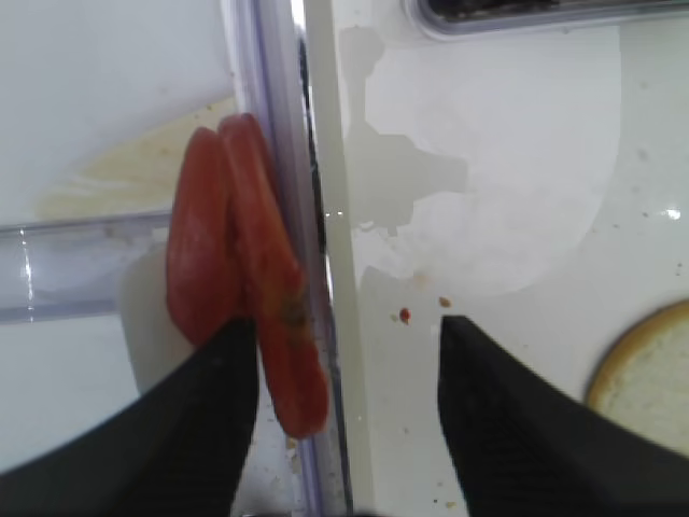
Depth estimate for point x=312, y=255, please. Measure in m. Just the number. 0.183
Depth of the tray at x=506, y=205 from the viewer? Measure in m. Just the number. 0.181
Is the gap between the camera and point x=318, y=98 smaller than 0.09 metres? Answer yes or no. no
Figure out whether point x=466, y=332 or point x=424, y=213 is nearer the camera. point x=466, y=332
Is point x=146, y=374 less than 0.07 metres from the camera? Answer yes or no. no
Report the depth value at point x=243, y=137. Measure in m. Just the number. 0.129
